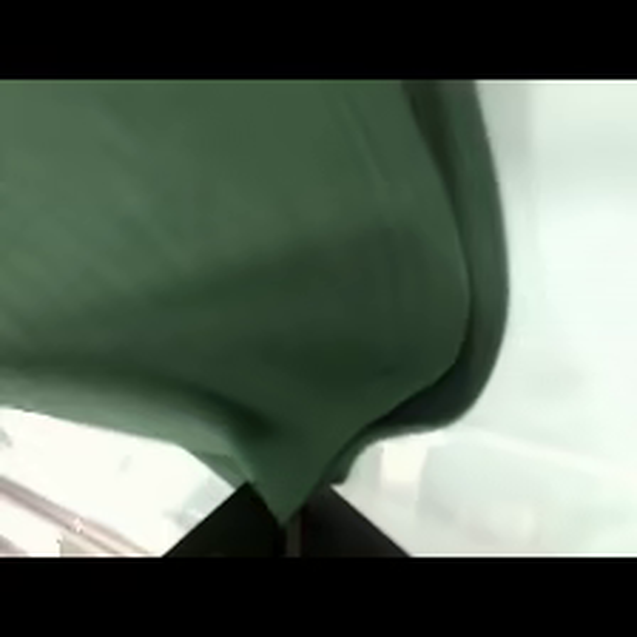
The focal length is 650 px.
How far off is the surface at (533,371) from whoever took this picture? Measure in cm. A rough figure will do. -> ~18 centimeters
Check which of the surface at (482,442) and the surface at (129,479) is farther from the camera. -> The surface at (129,479)
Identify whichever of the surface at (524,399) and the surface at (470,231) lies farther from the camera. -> The surface at (524,399)
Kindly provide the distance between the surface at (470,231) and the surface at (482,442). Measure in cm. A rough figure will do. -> ~8 centimeters
